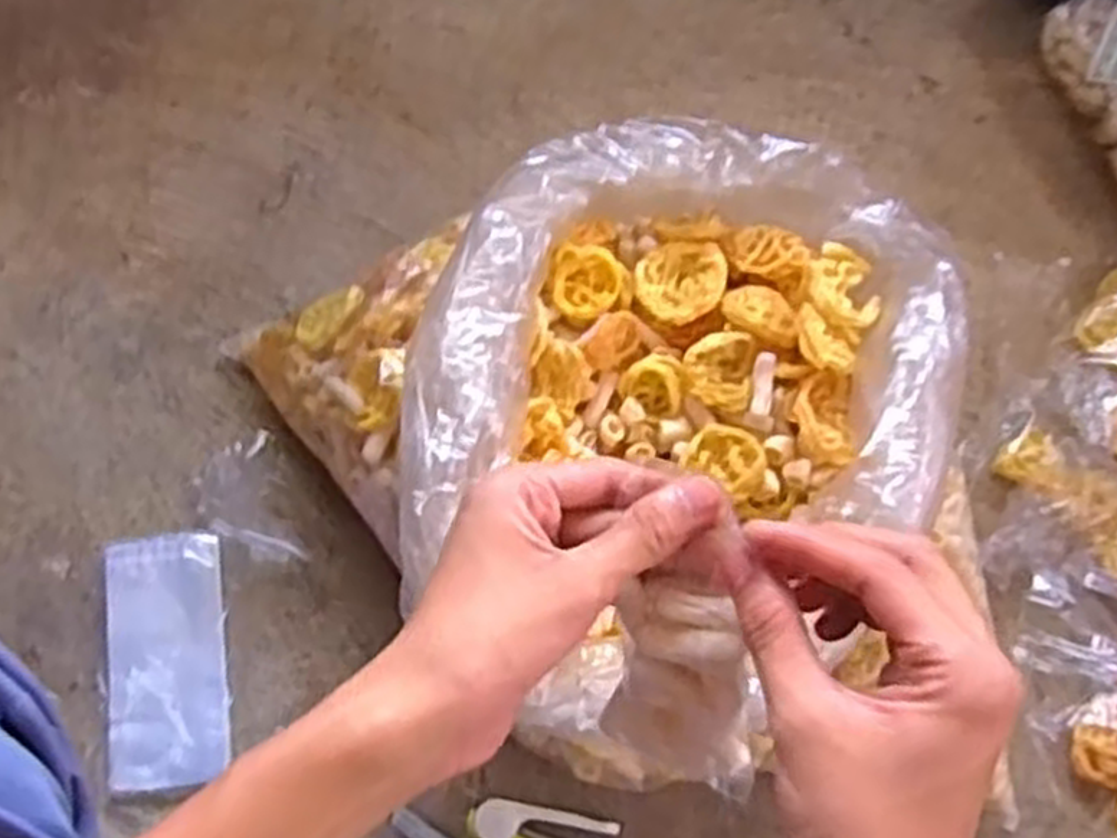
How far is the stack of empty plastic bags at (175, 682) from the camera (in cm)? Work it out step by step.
Edge pixels: (162, 534), (172, 797)
True size ≈ 16.4 cm
Apparent size = √((172 - 162)² + (797 - 534)²) = 263 px
Focal length ≈ 1120 px
Depth = focal length · true size / apparent size = 1120 · 16.4 / 263 = 69.8 cm
